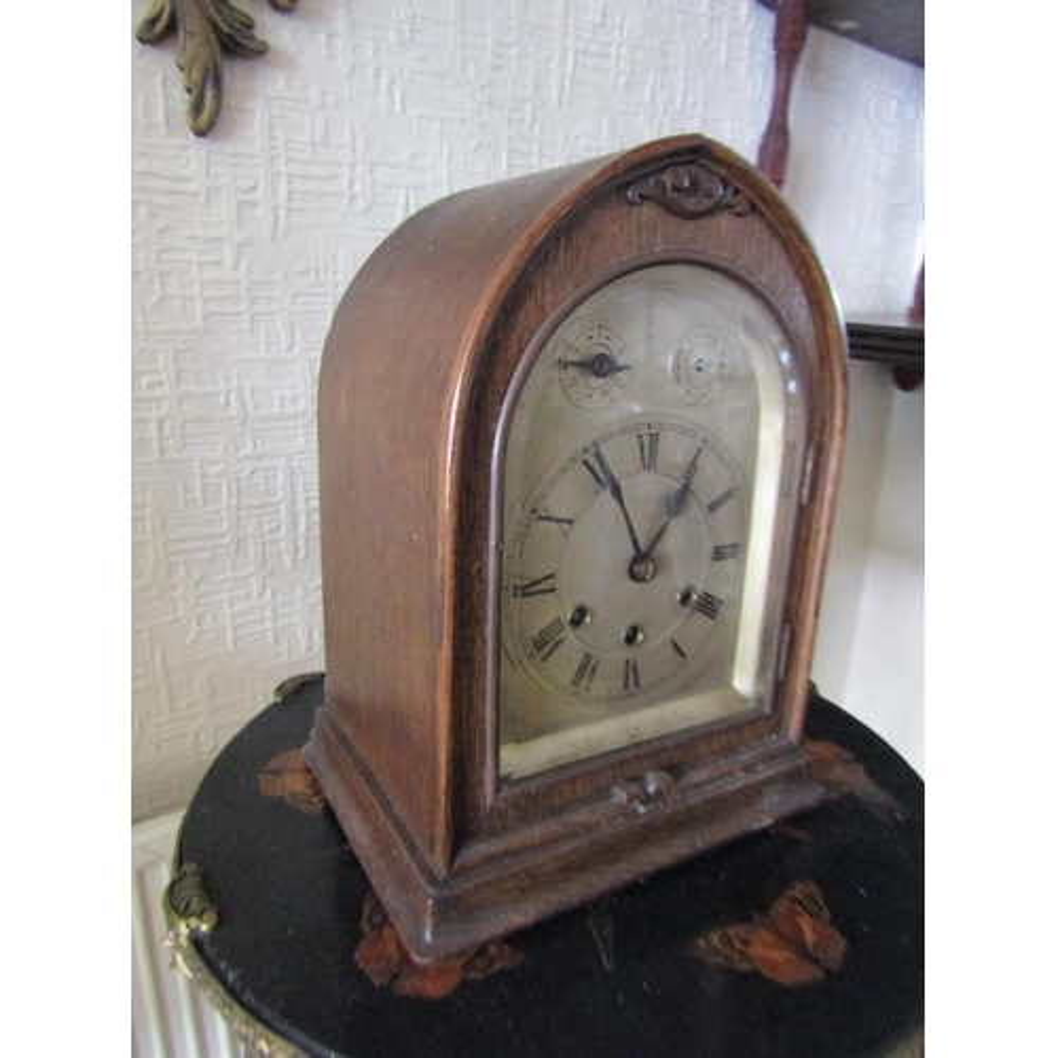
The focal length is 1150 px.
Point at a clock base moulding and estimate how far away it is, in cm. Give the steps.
Location: (563, 841)
Edge pixels: (369, 874), (826, 794)
Size in the image = √((826 - 369)² + (874 - 794)²) = 464 px
True size ≈ 20.8 cm
Distance = focal length × true size / size in the image = 1150 × 20.8 / 464 = 51.6 cm
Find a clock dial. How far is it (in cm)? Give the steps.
Location: (644, 517)
Edge pixels: (593, 754), (695, 267)
Size in the image = √((695 - 593)² + (754 - 267)²) = 498 px
True size ≈ 22.8 cm
Distance = focal length × true size / size in the image = 1150 × 22.8 / 498 = 52.7 cm
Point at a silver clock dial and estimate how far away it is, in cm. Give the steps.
Location: (627, 561)
Edge pixels: (563, 695), (692, 424)
Size in the image = √((692 - 563)² + (695 - 424)²) = 300 px
True size ≈ 13.9 cm
Distance = focal length × true size / size in the image = 1150 × 13.9 / 300 = 53.3 cm
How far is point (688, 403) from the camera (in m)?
0.526
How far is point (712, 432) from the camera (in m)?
0.540
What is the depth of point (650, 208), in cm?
46.8
